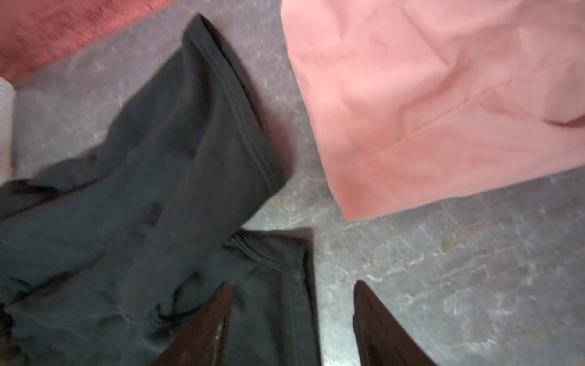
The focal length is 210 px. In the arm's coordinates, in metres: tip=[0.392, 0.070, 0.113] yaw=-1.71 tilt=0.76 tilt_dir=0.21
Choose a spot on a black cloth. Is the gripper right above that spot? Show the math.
Black cloth: pixel (122, 238)
Going straight down, the gripper lands at: (320, 262)
Gap right in the image ≈ -0.219 m
Gap up in the image ≈ 0.020 m
Image right, in the arm's axes = (cos(yaw), sin(yaw)) = (cos(-1.71), sin(-1.71)) = (-0.139, -0.990)
Image up, in the arm's axes = (-sin(yaw), cos(yaw)) = (0.990, -0.139)
Move = gap right * image right + gap up * image up = -0.219 * (-0.139, -0.990) + 0.020 * (0.990, -0.139) = (0.050, 0.214) m
Target = tip + move = (0.392, 0.070) + (0.050, 0.214) = (0.442, 0.284) m
Distance to move = sqrt(0.050^2 + 0.214^2) = 0.220 m
Lined up (within 0.02 m)? 0.220 >= 0.02, so no
